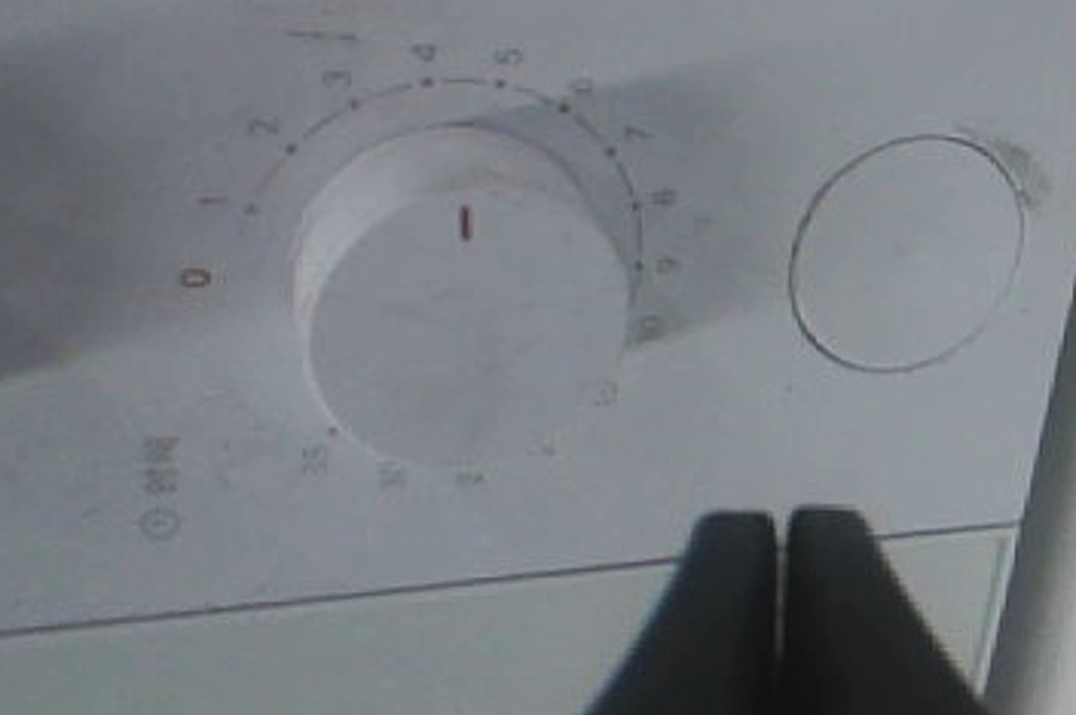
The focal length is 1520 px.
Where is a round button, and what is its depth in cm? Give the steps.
Pixel: (909, 252)
Opposite edges: (830, 356), (984, 151)
Size in pixels = sqrt((984 - 830)**2 + (356 - 151)**2) = 256 px
Actual size ~ 3.5 cm
Depth = focal length * actual size / size in pixels = 1520 * 3.5 / 256 = 20.8 cm
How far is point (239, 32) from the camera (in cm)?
16.7
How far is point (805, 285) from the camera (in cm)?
20.5
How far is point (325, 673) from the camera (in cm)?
20.3
